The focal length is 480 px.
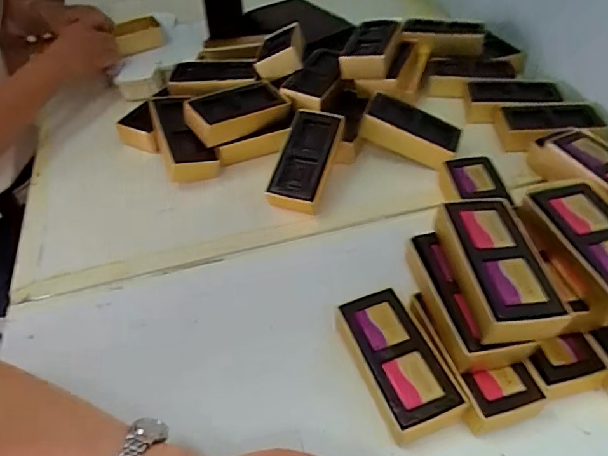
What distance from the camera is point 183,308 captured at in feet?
1.483

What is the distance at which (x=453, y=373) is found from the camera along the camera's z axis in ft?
1.158

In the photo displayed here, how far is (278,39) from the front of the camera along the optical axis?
27.58 inches

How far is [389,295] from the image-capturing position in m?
0.408

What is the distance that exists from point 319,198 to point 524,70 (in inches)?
17.34

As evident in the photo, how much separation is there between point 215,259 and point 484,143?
0.370m

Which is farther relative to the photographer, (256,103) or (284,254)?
(256,103)

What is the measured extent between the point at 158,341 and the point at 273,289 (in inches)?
4.55

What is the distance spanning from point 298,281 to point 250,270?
0.051 metres

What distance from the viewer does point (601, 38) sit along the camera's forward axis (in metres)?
0.885

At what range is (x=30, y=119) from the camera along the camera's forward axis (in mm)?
715

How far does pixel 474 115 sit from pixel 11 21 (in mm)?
927

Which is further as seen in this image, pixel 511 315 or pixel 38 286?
pixel 38 286

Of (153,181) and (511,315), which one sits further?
(153,181)

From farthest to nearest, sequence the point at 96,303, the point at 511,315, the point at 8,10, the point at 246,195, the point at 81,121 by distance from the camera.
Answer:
1. the point at 8,10
2. the point at 81,121
3. the point at 246,195
4. the point at 96,303
5. the point at 511,315

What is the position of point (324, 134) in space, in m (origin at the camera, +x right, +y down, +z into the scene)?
(0.024, -0.106, 0.539)

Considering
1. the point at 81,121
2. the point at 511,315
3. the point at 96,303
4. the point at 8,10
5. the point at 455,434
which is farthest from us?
the point at 8,10

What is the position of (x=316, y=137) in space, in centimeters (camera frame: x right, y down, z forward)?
(1.4, -10.2, 53.8)

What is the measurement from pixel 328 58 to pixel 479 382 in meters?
0.477

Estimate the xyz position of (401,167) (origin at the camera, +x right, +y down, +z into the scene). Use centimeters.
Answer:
(11.6, -7.2, 56.4)

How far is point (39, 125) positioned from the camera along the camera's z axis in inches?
28.07

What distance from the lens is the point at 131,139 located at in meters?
0.630

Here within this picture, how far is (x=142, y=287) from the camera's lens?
468 mm
